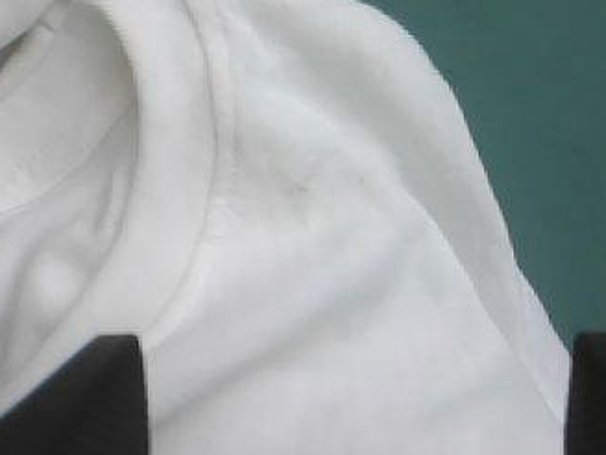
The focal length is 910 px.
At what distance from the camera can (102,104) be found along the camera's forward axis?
9.14 inches

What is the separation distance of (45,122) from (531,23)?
0.148m

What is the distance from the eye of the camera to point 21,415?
0.097 m

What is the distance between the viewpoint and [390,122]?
241mm

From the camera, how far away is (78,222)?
0.698ft

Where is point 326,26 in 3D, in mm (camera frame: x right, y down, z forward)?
(6, -52, 233)

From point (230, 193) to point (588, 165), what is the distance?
0.396ft

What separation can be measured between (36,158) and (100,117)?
0.060 feet

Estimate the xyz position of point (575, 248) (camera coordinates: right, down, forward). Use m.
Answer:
(0.080, 0.006, 0.267)

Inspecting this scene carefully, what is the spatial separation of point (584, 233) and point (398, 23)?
0.278ft

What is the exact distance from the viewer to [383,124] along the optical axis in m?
0.240

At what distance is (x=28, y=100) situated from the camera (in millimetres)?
234

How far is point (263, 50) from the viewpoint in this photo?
0.232m

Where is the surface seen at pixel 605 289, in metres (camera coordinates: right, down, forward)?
(0.089, 0.018, 0.266)

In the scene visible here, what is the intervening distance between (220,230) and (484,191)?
0.270ft

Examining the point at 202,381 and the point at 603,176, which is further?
the point at 603,176

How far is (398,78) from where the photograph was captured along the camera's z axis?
9.36 inches

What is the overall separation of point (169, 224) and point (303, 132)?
0.040 meters

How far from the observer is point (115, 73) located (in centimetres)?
23.2

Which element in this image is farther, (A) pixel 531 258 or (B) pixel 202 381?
(A) pixel 531 258

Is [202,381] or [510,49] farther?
[510,49]
